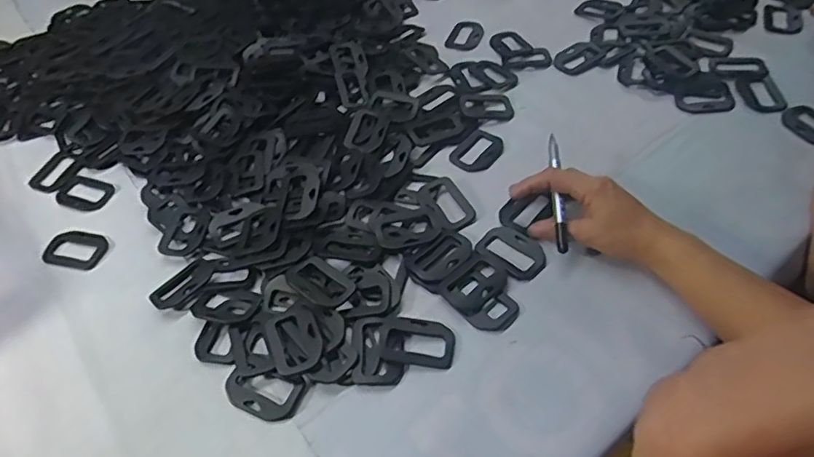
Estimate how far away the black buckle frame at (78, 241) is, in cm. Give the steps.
Edge pixels: (47, 244), (105, 255)
True size: about 5.9 cm
Size in pixels = sqrt((105 - 47)^2 + (255 - 244)^2) = 59 px
Focal length: about 580 px
Distance from the camera = focal length * true size / size in pixels = 580 * 5.9 / 59 = 58.0 cm
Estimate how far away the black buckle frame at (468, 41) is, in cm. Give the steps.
Edge pixels: (447, 36), (482, 36)
True size: about 4.7 cm
Size in pixels = 482 - 447 = 35 px
Distance from the camera = focal length * true size / size in pixels = 580 * 4.7 / 35 = 77.9 cm
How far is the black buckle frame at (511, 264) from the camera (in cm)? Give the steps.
Edge pixels: (487, 232), (541, 271)
True size: about 6.1 cm
Size in pixels = sqrt((541 - 487)^2 + (271 - 232)^2) = 67 px
Distance from the camera = focal length * true size / size in pixels = 580 * 6.1 / 67 = 52.8 cm
